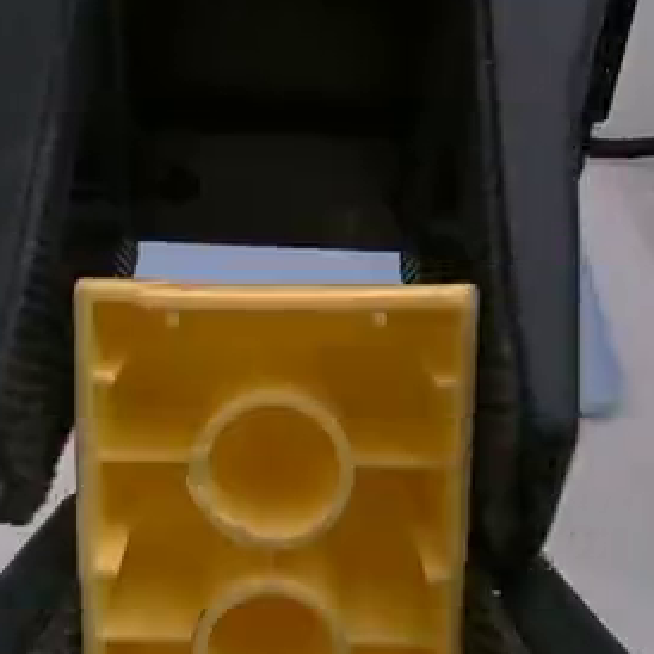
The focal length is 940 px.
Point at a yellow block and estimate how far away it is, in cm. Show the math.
Position in the image: (273, 509)
Edge pixels: (79, 520), (466, 520)
Apparent size = 466 - 79 = 387 px
Actual size: about 2.9 cm
Distance from the camera = focal length * actual size / apparent size = 940 * 2.9 / 387 = 7.0 cm
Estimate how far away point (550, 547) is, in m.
0.455
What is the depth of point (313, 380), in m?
0.072
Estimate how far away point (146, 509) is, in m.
0.072
